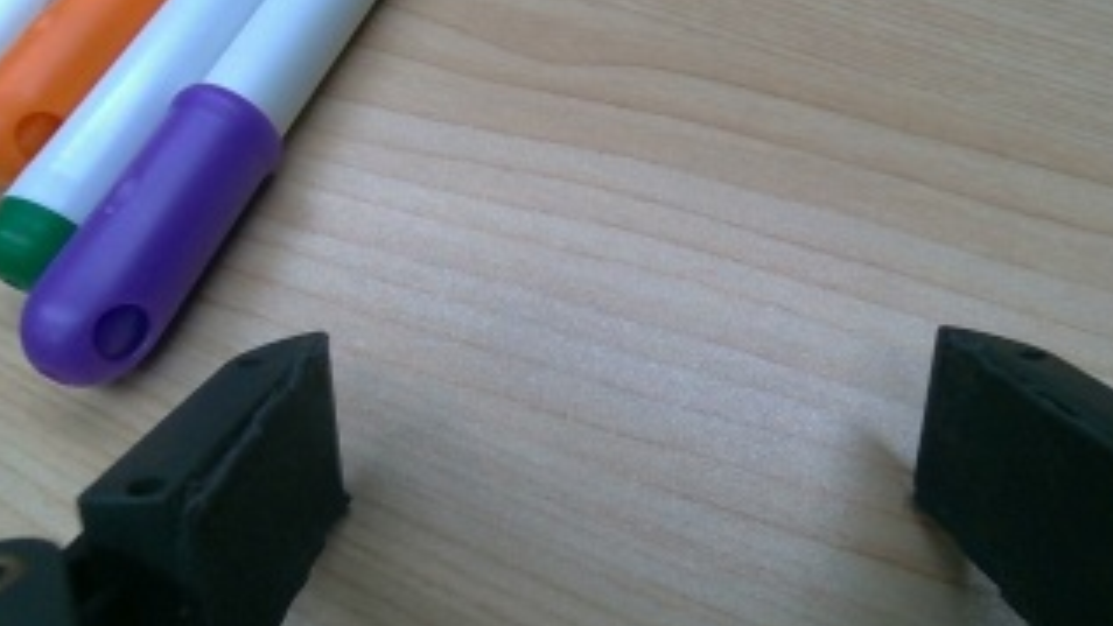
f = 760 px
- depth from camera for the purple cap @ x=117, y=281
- 0.098 metres
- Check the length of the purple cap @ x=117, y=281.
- 0.047 metres
